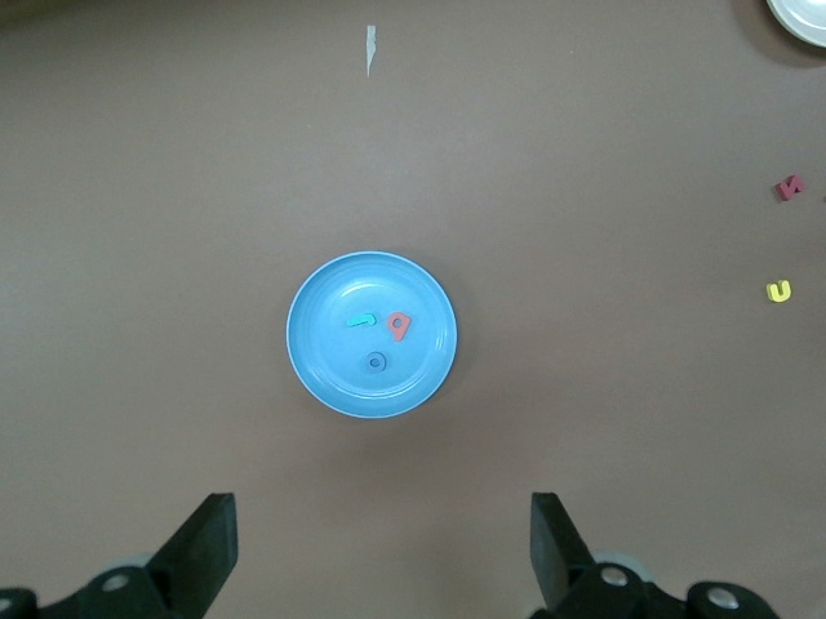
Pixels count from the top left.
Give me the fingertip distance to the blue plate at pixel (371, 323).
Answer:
43.6 cm.
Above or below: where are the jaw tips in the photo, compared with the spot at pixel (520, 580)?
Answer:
Above.
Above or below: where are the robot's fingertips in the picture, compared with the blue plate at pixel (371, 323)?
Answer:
Below.
